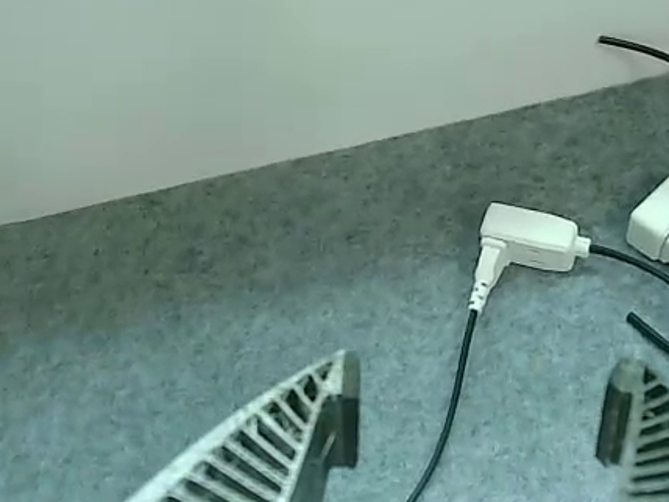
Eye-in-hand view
Operator: Please compute the straight-line distance between point (488, 92) and point (476, 417). In centimeters, please.
Robot: about 19.3 centimetres
Operator: Please compute the straight-line distance between point (97, 7) and point (354, 114). In centimeters, please.
Robot: about 15.2 centimetres
Operator: Please compute the straight-line distance between point (637, 176) and point (134, 273). In centimeters, please.
Robot: about 31.4 centimetres
Operator: Find the depth of point (476, 417). In centimeters, please.
Robot: about 34.9 centimetres
Operator: camera to point (97, 7) distance pls
In centimeters, please.
Robot: about 36.4 centimetres
Operator: Tell me the distance from the viewpoint to point (637, 176). In centimeters, please.
Robot: about 37.8 centimetres
Operator: Is the separation between point (78, 435) and the camera under 76 centimetres? (yes/no)
Robot: yes
